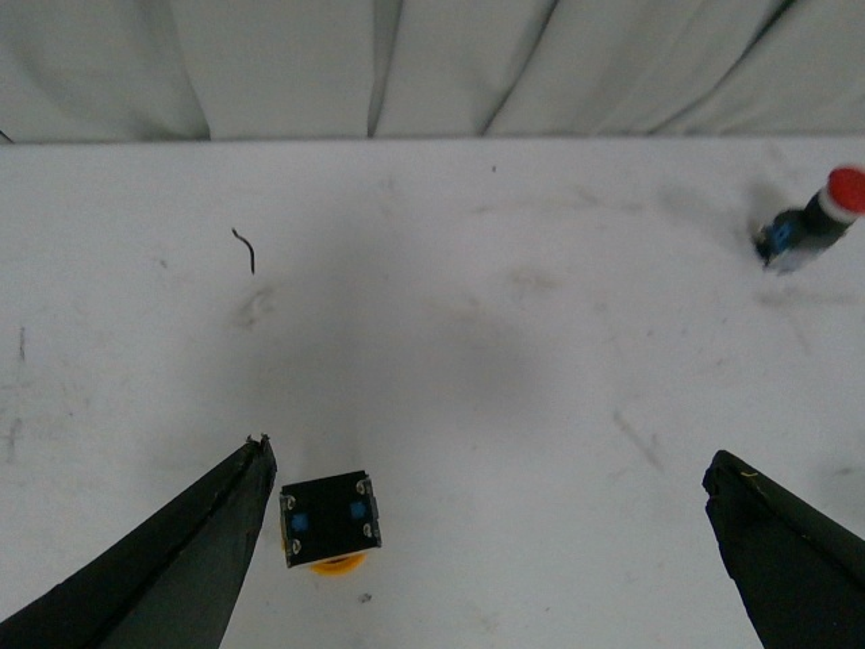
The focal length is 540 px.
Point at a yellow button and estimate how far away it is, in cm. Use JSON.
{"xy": [327, 519], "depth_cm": 20.4}
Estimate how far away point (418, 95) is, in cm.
34.1
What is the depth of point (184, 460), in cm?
27.2
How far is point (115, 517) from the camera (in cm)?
25.6
